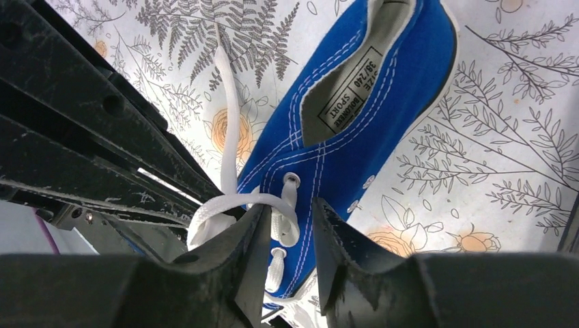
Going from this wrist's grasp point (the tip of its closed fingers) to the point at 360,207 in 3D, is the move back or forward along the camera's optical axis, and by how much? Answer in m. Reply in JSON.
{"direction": "forward", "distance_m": 0.048}

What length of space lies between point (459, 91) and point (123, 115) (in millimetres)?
162

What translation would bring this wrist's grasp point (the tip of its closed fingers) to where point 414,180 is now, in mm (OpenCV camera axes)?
(75, -11, 29)

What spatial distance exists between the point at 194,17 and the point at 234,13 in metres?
0.038

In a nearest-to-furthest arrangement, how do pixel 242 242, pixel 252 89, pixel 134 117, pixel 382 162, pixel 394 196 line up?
pixel 242 242 < pixel 134 117 < pixel 382 162 < pixel 394 196 < pixel 252 89

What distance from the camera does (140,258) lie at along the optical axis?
3.4 centimetres

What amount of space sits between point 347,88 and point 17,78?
14.0 centimetres

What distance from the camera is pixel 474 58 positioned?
151 millimetres

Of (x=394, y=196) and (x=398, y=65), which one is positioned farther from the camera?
(x=394, y=196)

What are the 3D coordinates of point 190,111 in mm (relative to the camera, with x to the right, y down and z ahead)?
(-87, -48, 250)

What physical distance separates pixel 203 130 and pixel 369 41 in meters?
0.171

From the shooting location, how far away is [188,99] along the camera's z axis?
0.248m

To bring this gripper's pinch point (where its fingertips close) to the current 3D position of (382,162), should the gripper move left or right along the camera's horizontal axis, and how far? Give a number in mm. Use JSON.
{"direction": "right", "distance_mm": 43}

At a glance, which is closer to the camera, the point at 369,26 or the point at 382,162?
the point at 369,26

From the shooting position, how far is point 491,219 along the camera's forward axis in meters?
0.163

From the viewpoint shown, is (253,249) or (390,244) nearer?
(253,249)

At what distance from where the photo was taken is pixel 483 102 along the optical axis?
6.04 inches

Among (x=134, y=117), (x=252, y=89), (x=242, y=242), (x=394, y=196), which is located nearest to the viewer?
(x=242, y=242)

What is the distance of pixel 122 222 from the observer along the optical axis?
334mm

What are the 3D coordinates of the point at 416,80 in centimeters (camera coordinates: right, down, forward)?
(4.8, -3.3, 11.2)

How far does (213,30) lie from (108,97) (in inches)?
5.53

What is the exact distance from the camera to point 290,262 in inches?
6.82

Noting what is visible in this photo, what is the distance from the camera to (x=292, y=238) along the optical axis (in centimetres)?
15.8

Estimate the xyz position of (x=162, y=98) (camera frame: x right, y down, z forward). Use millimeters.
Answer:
(-116, -61, 262)

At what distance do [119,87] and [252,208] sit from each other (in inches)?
3.19

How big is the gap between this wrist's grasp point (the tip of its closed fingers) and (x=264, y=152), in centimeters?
3.2

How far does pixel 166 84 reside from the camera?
25.6 centimetres
